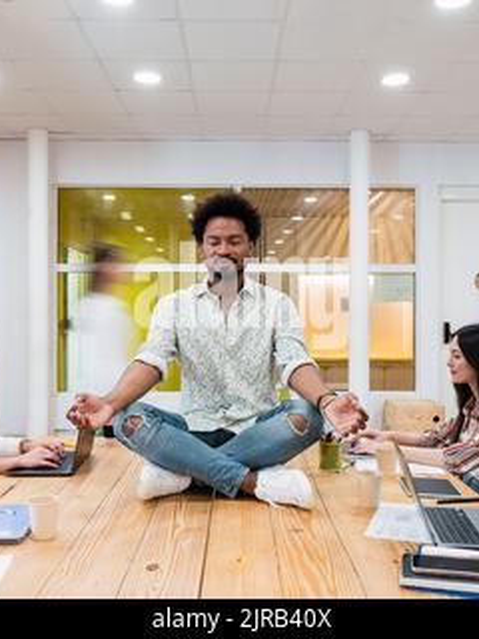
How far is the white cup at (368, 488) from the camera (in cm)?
140.7
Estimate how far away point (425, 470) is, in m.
1.796
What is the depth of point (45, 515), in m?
1.170
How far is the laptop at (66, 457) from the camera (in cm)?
175.8
